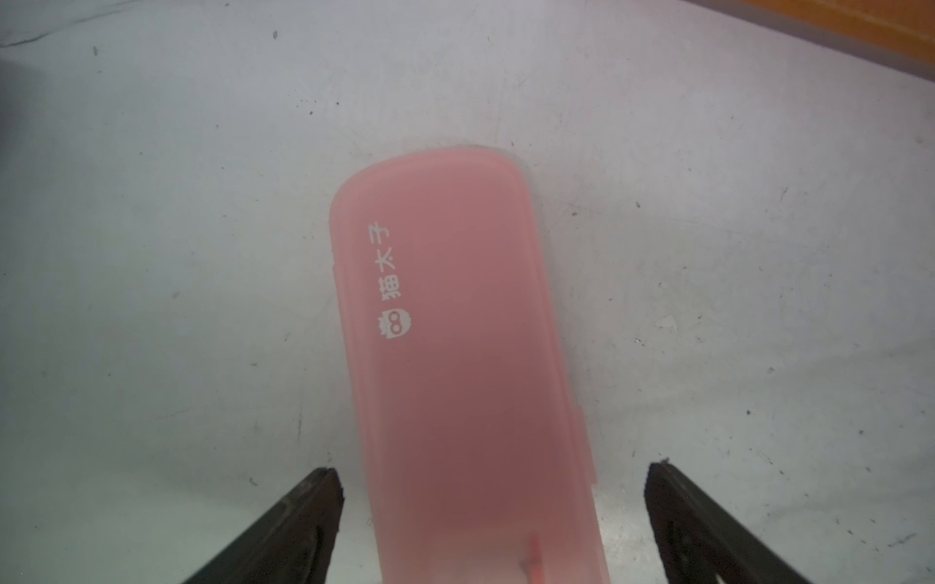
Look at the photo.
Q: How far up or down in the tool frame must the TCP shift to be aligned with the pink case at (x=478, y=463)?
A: down by 0.8 in
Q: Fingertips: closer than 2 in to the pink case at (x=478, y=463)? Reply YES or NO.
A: YES
